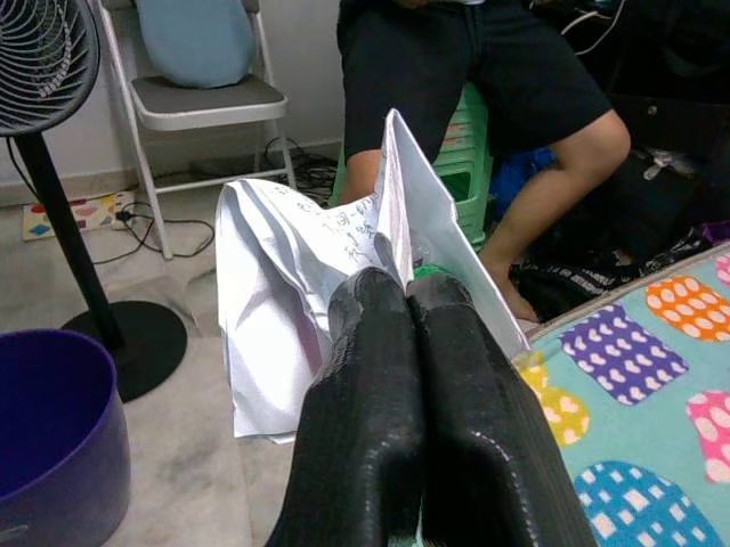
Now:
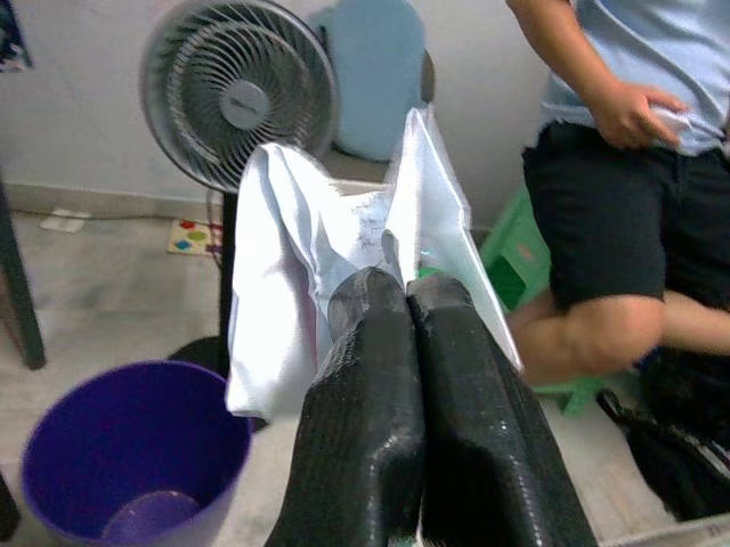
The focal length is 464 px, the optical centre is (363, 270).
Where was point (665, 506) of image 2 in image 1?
hidden
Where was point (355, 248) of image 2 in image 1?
moved
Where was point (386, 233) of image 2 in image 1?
moved
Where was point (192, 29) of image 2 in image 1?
out of view
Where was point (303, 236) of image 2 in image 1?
moved
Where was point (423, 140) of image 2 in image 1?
moved
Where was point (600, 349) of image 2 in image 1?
hidden
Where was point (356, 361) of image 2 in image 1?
on the gripper
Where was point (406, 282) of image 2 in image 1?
moved
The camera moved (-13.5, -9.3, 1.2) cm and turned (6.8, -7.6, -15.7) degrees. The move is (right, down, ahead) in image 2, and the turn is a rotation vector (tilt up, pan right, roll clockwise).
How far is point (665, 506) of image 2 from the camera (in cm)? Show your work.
In image 1: hidden, so can't triangulate
Depth ≈ 103.2 cm
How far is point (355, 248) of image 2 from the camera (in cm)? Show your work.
In image 1: it moved, so can't triangulate
Depth ≈ 12.8 cm
